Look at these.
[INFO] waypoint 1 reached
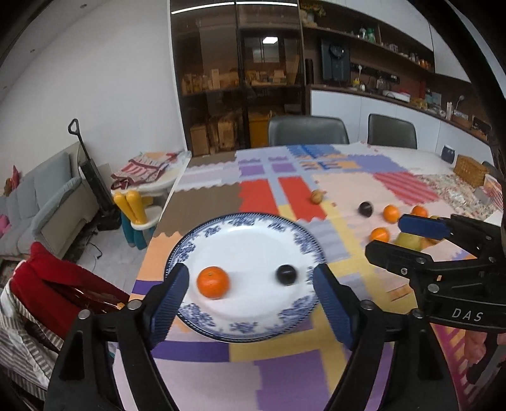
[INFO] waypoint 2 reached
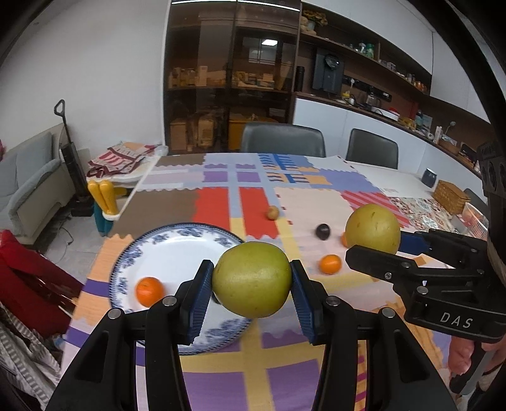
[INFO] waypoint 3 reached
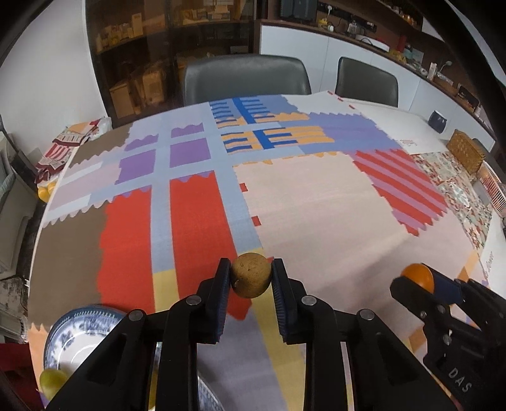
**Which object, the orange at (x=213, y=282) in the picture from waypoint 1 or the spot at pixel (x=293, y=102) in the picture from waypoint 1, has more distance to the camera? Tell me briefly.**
The spot at pixel (x=293, y=102) in the picture from waypoint 1.

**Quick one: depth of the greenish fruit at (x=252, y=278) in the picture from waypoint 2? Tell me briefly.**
Roughly 8.9cm from the viewpoint.

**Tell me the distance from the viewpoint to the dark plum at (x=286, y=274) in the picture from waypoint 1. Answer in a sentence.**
The camera is 22.0cm from the dark plum at (x=286, y=274) in the picture from waypoint 1.

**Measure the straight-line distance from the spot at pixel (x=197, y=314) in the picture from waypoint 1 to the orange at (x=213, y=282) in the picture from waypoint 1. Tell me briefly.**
Just about 4.3cm.

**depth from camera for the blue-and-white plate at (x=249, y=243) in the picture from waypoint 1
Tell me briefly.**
Around 29.2cm.

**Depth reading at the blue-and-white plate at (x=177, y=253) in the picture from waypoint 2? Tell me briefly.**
Approximately 28.1cm.

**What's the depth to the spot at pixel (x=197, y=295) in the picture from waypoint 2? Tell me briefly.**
Close to 8.2cm.

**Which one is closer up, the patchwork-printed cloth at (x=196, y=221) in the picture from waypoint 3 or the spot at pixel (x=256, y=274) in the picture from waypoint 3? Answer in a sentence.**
The spot at pixel (x=256, y=274) in the picture from waypoint 3 is nearer the lens.

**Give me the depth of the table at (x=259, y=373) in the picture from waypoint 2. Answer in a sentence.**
I'd say 15.8cm.

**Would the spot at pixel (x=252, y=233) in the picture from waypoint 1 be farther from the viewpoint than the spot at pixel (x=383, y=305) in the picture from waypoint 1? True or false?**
true

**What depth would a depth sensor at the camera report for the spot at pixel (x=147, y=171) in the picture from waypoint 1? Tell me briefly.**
120.5cm.

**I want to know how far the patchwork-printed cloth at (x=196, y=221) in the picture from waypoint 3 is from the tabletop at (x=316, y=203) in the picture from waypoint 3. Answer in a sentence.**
It's about 13.8cm.

